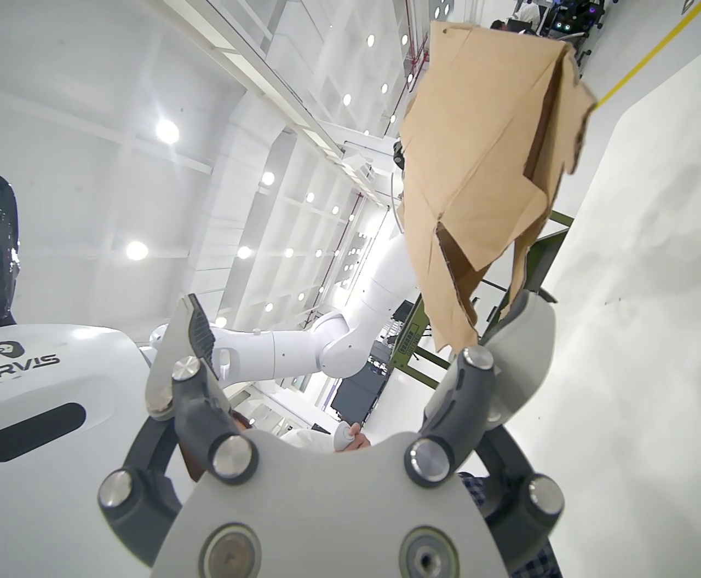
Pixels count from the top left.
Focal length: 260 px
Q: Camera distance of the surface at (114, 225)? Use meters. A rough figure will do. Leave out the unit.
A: 3.22
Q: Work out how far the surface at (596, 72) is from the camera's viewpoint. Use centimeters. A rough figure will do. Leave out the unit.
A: 196
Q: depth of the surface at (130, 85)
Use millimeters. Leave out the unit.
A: 2705
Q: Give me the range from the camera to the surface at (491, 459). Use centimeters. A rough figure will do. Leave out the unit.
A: 8
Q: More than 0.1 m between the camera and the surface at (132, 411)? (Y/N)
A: Y
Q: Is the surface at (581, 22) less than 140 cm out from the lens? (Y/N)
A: N
